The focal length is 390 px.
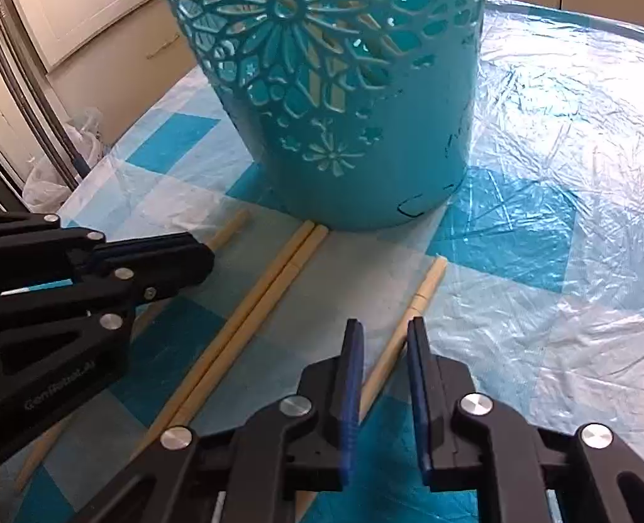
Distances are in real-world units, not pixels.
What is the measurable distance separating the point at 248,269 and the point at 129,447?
3.62 inches

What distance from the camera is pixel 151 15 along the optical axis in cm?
93.3

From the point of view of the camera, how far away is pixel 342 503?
101 millimetres

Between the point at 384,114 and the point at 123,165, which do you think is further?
the point at 123,165

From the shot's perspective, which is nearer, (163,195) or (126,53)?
(163,195)

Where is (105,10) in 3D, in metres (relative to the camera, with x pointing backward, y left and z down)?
(-0.785, 0.645, -0.668)

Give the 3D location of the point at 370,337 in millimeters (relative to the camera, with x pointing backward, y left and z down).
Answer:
(-132, -16, 26)

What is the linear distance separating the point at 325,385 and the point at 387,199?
0.259ft

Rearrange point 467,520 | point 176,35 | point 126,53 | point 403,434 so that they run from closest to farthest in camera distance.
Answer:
point 467,520 < point 403,434 < point 126,53 < point 176,35

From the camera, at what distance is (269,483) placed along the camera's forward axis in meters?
0.059

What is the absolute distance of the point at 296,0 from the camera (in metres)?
0.078

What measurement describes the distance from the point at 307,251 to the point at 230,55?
8.3cm

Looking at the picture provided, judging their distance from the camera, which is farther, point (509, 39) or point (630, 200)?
point (509, 39)

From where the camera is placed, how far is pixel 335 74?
3.86 inches

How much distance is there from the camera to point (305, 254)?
15.7cm

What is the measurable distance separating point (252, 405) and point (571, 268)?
5.01 inches

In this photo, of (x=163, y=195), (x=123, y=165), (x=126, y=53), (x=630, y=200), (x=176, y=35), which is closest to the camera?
(x=630, y=200)

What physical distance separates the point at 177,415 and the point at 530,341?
0.128m

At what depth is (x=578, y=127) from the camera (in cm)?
16.3

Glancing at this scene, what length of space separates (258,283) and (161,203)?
0.095 meters

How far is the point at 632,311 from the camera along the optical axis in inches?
4.15

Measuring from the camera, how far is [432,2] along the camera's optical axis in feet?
0.273

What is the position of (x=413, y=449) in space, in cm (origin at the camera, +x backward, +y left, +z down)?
(-10.6, -2.6, 5.8)
